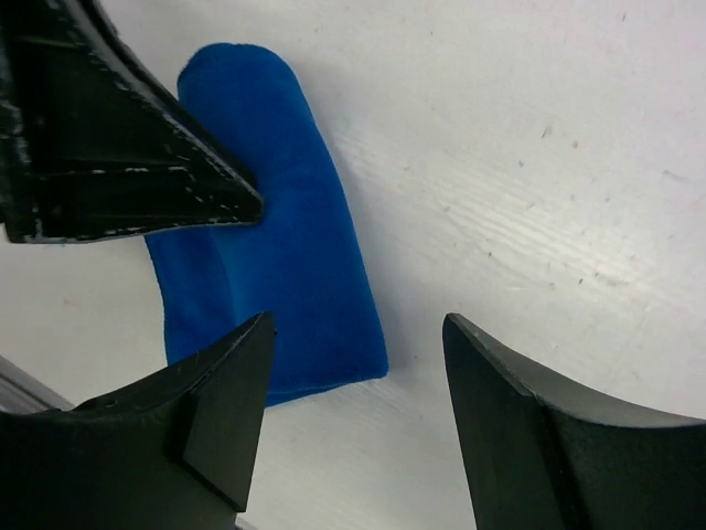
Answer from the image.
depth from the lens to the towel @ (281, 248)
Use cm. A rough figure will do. The towel @ (281, 248) sits about 19 cm away.
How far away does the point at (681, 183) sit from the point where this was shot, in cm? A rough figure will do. Somewhere near 21 cm.
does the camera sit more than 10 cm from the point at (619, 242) yes
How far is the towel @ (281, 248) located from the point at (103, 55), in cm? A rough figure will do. approx 9 cm
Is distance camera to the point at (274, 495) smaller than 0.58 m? yes
